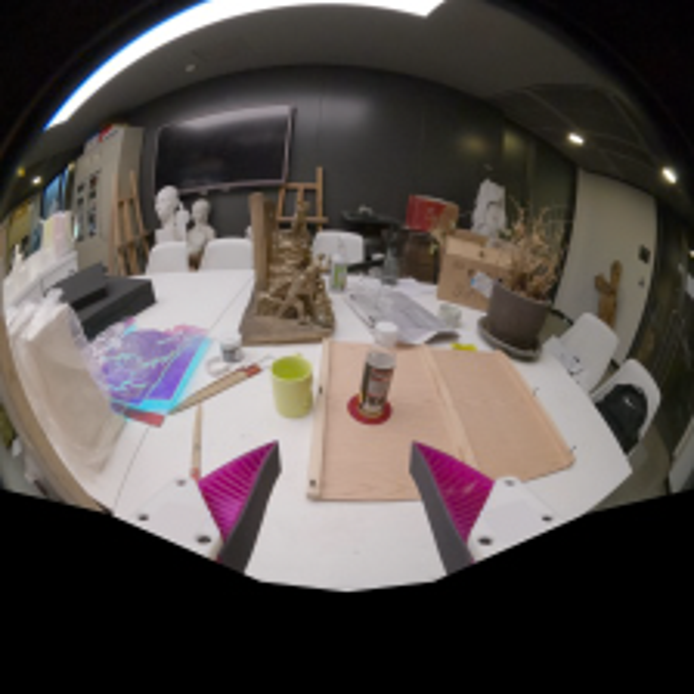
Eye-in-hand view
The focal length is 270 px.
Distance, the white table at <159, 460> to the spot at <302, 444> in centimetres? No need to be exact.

27

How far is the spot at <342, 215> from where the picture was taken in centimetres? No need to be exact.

241

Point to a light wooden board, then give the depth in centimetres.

<435, 435>, 50 cm

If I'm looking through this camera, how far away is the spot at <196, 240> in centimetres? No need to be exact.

207

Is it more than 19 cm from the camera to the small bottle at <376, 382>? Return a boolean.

True

